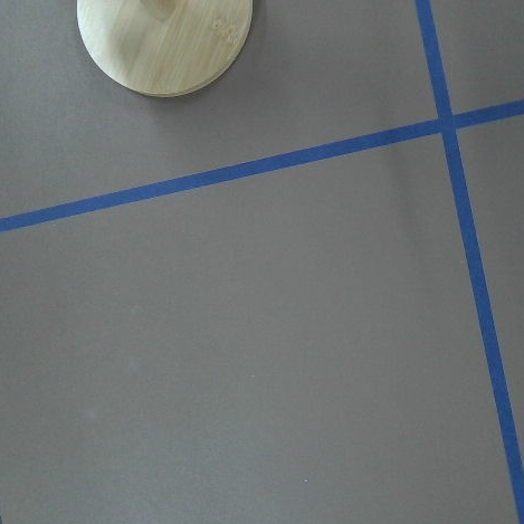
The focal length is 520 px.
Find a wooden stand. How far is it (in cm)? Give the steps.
Position in the image: (160, 47)
Endpoints: (87, 48), (240, 48)
Size in the image = 240 - 87 = 153 px
Physical size ≈ 11.0 cm
Depth = focal length * physical size / size in the image = 520 * 11.0 / 153 = 37.4 cm
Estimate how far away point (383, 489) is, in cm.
37.9
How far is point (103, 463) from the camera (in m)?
0.397
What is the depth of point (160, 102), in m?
0.379
